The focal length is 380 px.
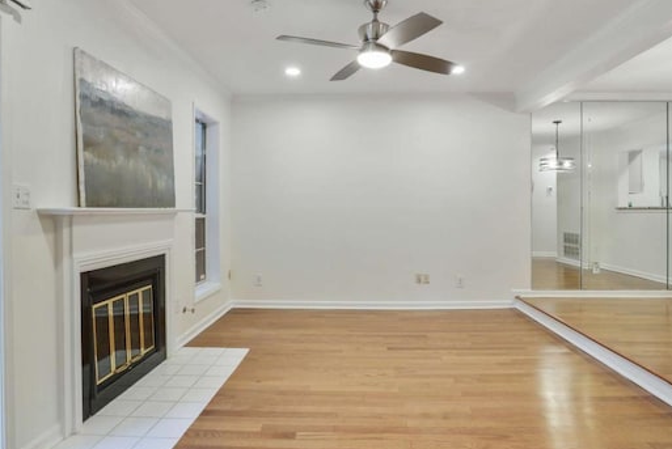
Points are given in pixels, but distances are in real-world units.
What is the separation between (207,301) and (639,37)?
176 inches

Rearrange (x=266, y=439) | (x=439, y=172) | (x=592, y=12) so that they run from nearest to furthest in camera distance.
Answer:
1. (x=266, y=439)
2. (x=592, y=12)
3. (x=439, y=172)

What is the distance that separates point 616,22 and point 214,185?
13.6 ft

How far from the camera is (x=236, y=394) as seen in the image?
8.71 feet

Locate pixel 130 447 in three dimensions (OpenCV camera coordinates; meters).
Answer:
(-1.10, 1.19, 2.09)

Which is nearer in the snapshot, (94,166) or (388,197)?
(94,166)

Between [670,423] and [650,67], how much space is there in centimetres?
344

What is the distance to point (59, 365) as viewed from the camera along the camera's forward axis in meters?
2.11

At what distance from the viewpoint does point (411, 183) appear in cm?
481

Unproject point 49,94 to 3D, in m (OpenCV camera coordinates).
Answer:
(-1.53, -0.70, 2.04)

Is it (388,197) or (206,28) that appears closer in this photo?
(206,28)

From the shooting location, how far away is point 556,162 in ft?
17.6

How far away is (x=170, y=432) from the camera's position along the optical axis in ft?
7.28

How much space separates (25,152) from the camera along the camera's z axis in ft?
6.25

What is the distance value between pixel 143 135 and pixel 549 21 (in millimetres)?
3237

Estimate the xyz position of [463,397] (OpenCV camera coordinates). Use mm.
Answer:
(870, 1175, 2582)

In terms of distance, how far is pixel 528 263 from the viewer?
4759 millimetres

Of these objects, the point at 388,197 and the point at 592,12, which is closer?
the point at 592,12

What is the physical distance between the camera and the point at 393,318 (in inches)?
175

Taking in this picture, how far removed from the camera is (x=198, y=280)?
4445mm

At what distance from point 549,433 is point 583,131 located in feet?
14.7

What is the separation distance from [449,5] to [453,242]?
2.90 m

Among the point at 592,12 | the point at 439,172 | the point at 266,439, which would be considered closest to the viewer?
the point at 266,439
